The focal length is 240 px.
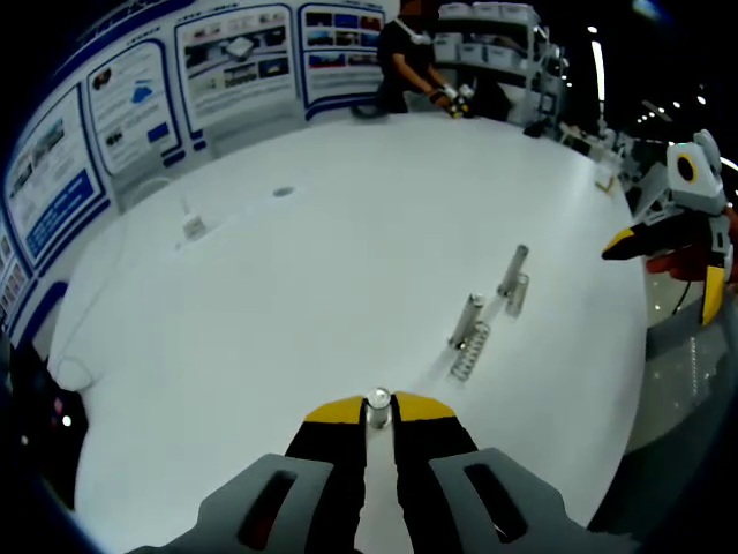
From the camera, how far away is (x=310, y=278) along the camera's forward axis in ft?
0.812

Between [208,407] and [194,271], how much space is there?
0.633 feet

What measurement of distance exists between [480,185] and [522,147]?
0.597 m

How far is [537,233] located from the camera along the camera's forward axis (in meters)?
0.301

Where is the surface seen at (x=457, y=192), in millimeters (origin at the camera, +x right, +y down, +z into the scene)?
(144, -154, 381)

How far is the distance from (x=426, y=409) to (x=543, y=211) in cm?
42.5

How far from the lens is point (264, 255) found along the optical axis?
0.909 feet

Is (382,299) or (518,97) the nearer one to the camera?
(382,299)

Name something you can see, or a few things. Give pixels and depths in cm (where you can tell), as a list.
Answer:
- person (409, 59)
- short metal pin (378, 401): 10.8 cm

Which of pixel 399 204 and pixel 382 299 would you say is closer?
pixel 382 299

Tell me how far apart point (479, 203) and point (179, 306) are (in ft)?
1.475

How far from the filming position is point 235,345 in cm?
19.3

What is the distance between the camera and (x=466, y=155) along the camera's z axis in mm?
544

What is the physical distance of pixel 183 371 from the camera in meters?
0.170

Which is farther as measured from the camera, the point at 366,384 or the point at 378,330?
the point at 378,330

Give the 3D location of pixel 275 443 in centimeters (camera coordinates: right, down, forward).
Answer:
(-7.0, 11.5, 13.7)

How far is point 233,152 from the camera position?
0.729m

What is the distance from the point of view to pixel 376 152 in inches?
21.07
